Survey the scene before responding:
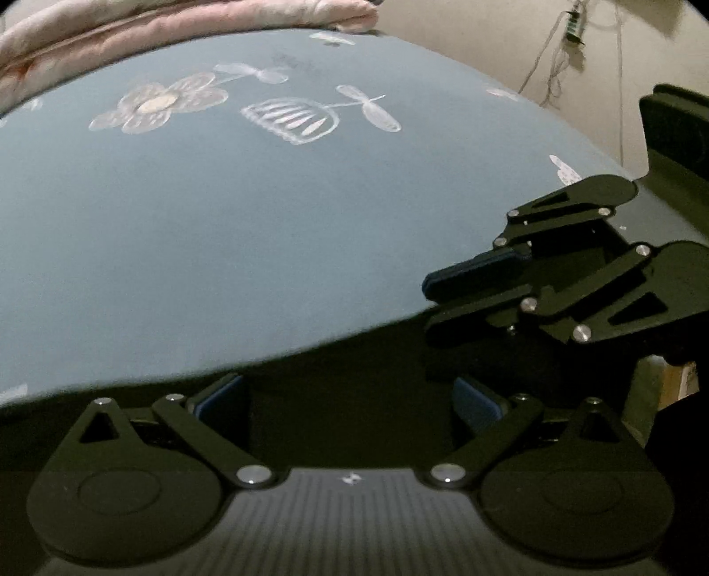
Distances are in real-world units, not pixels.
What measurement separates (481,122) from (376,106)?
0.515 ft

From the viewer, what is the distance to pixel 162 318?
0.153 m

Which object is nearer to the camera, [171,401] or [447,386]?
[171,401]

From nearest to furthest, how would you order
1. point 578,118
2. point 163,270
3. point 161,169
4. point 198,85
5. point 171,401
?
point 171,401, point 163,270, point 161,169, point 198,85, point 578,118

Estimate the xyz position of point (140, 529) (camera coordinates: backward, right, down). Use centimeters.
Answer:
(-3.8, -3.7, 4.0)

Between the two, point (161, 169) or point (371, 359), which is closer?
point (371, 359)

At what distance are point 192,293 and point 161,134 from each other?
0.203 metres

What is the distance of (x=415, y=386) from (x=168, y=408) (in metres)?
0.109

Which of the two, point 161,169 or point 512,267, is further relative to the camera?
point 161,169

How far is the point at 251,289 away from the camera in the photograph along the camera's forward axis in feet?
0.566

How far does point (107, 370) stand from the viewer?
0.129 meters

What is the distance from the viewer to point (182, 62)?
0.390 metres

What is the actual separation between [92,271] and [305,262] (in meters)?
0.137

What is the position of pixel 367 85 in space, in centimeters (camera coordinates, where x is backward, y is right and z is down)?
(-37.9, 2.1, -29.0)

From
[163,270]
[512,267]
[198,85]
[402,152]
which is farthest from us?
[198,85]

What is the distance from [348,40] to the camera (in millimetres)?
578

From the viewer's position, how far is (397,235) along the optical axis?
0.710ft

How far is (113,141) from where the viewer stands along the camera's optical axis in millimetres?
240

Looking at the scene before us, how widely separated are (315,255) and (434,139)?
0.218m

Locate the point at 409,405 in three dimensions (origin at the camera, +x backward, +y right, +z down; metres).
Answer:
(-0.143, 0.026, 0.048)

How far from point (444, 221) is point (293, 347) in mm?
149

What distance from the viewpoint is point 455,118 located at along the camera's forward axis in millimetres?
368

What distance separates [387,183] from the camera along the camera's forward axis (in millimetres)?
249
